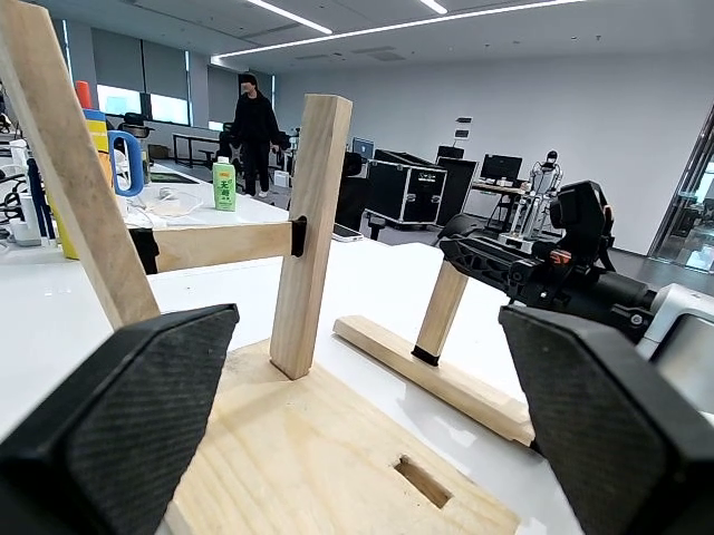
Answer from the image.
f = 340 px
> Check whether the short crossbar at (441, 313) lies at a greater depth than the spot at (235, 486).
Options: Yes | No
Yes
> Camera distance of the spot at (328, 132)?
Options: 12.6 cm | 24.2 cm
24.2 cm
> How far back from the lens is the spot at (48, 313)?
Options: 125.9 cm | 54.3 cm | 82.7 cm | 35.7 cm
35.7 cm
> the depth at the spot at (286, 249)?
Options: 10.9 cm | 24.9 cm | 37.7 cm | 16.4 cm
24.9 cm
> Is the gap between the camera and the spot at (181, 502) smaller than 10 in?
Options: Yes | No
Yes
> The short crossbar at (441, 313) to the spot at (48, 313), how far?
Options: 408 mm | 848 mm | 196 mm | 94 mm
408 mm
